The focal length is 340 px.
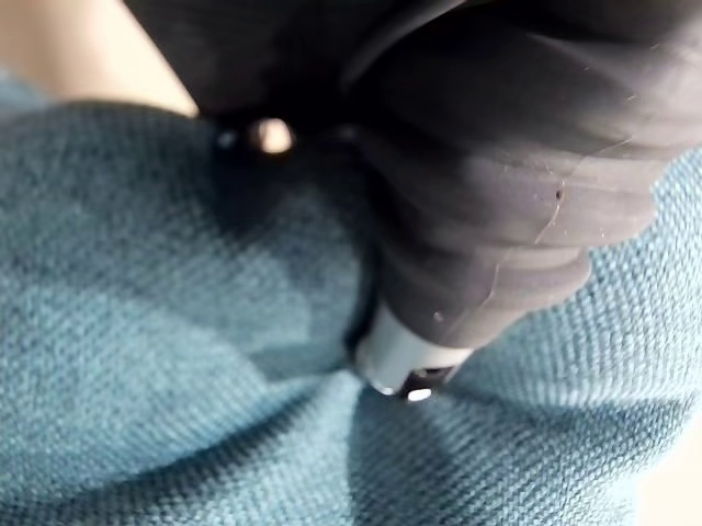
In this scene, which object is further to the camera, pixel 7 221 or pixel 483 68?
pixel 7 221

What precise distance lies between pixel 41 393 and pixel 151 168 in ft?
0.185

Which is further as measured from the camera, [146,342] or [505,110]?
[146,342]

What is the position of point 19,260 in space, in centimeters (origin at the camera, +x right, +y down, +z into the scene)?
(-7.8, -0.5, 7.9)

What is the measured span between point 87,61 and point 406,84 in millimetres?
156

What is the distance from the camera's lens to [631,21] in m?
0.045

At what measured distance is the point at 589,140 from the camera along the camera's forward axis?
5.2 cm

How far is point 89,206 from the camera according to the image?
8.3 centimetres

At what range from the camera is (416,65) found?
0.060 m

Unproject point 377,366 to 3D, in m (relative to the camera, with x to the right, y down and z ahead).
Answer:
(0.005, 0.020, 0.082)

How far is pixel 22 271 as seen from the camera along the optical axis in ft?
0.258

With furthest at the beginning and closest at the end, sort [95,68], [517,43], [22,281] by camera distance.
1. [95,68]
2. [22,281]
3. [517,43]

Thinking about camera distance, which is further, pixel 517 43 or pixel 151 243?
pixel 151 243

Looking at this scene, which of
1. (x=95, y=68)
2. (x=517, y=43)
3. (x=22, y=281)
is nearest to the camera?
(x=517, y=43)

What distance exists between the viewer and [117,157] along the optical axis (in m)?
0.085

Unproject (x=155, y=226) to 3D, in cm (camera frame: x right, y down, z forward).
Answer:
(-4.9, -1.4, 8.4)

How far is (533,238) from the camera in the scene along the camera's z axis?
63 mm

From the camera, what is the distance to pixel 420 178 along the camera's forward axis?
6.2 cm

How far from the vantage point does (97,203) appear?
0.083 metres

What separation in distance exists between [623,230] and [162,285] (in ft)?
0.327

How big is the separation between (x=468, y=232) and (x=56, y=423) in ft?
0.311

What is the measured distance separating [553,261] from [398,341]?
0.113ft
